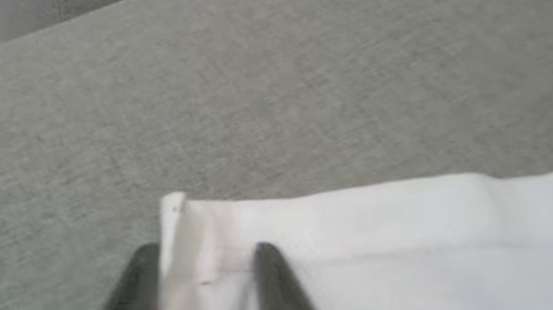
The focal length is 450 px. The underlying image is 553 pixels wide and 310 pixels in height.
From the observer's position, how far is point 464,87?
12.4 centimetres

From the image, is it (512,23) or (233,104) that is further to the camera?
(512,23)

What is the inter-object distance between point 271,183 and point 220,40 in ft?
0.148

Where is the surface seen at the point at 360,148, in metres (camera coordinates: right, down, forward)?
(0.020, -0.001, 0.111)

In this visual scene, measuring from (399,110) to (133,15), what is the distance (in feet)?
0.253

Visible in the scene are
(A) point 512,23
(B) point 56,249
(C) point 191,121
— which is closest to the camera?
(B) point 56,249

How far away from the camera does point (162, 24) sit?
12.8cm

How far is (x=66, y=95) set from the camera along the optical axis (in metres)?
0.111

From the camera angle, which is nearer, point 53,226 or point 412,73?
point 53,226

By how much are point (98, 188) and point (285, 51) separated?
6.1 cm

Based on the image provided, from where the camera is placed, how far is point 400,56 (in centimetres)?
12.7

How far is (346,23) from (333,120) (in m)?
0.033

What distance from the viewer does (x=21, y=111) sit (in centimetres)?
10.7

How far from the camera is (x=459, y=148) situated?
114 mm

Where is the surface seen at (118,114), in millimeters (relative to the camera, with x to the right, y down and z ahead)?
(-39, -10, 109)

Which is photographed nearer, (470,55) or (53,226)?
(53,226)

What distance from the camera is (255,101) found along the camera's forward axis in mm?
115

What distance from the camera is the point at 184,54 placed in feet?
0.398

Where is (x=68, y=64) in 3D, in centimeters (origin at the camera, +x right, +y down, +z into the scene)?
(-5.6, -2.5, 11.7)

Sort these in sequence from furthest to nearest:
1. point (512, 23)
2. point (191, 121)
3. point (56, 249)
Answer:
point (512, 23) > point (191, 121) > point (56, 249)

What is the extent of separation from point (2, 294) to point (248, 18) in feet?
0.313

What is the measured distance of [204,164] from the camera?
0.104 metres

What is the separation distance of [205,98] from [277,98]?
18 mm
